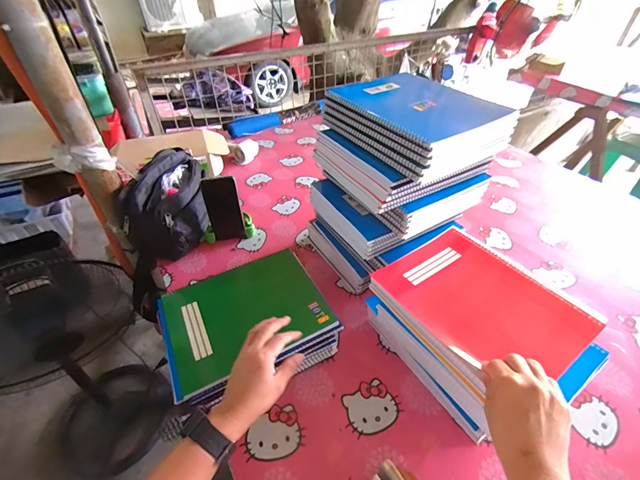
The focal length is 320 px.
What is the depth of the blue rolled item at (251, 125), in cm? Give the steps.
Edges: (227, 130), (281, 119)
Actual size across the view: about 21.5 cm
Apparent size = sqrt((281 - 227)^2 + (130 - 119)^2) = 55 px
Distance = focal length * actual size / apparent size = 320 * 21.5 / 55 = 125.1 cm
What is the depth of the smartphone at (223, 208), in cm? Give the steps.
Edges: (216, 177), (230, 239)
Actual size across the view: about 15.0 cm
Apparent size = sqrt((230 - 216)^2 + (239 - 177)^2) = 64 px
Distance = focal length * actual size / apparent size = 320 * 15.0 / 64 = 75.0 cm
